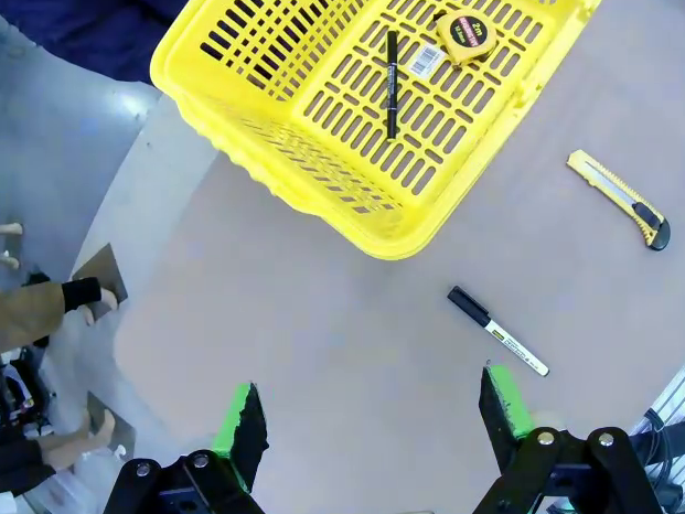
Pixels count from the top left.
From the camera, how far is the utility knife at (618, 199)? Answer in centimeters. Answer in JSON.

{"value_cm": 34.2}

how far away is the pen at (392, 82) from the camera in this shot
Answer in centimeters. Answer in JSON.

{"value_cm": 39.0}

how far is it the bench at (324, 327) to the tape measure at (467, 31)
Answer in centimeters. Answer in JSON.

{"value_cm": 35.6}

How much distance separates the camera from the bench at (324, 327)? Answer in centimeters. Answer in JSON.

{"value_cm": 44.1}

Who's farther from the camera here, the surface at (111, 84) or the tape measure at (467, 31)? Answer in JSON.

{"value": "surface at (111, 84)"}

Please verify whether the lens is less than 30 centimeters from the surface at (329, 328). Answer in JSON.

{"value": false}

